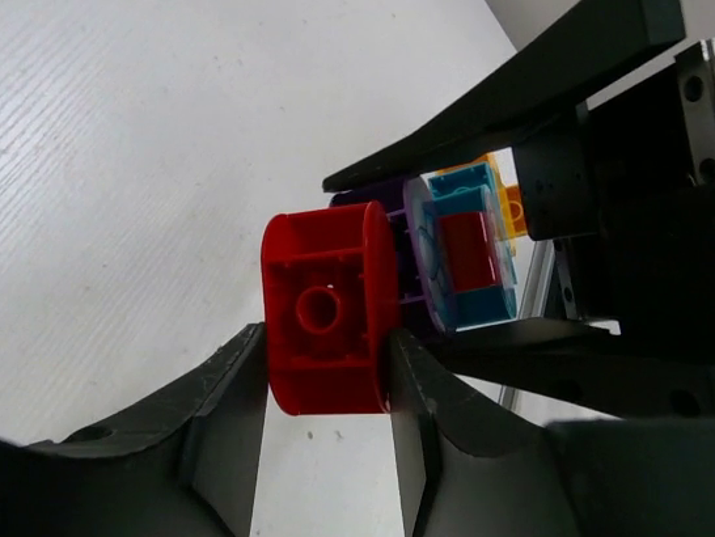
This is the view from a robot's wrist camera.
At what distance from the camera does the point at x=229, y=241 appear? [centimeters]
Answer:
Its depth is about 33.7 centimeters.
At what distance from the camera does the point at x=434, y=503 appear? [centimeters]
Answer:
Its depth is about 6.4 centimeters.
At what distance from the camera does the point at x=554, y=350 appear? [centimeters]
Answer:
Its depth is about 15.3 centimeters.
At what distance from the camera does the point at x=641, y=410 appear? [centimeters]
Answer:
Its depth is about 13.4 centimeters.
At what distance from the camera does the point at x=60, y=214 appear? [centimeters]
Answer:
Its depth is about 26.9 centimeters.
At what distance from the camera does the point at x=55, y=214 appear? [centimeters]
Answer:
Its depth is about 26.7 centimeters.
